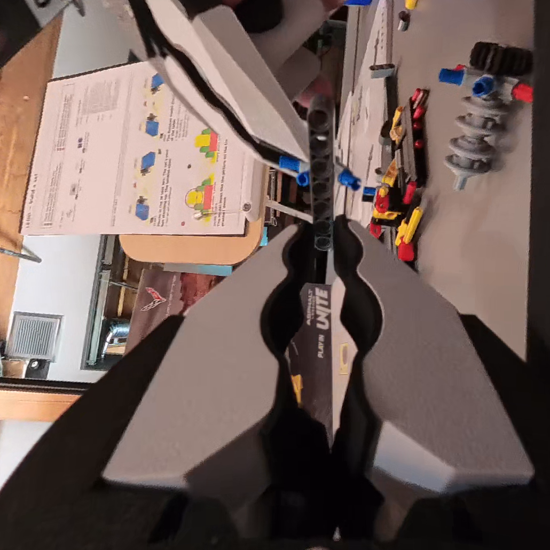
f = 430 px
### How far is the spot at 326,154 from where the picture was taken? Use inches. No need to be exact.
5

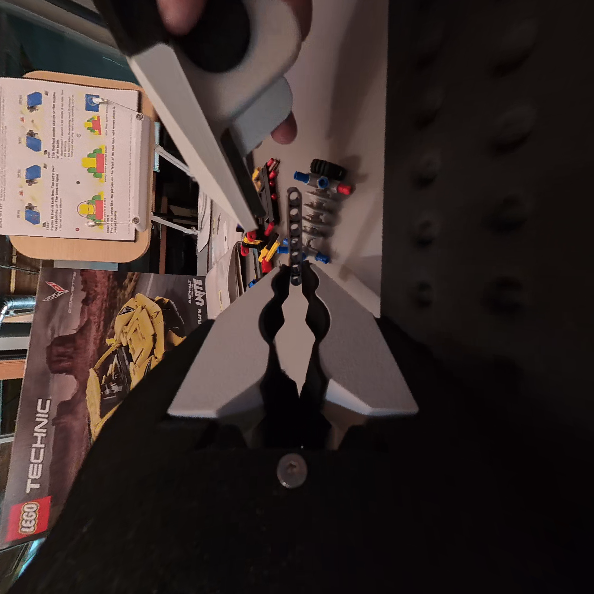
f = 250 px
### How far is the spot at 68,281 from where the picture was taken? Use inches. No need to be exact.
16

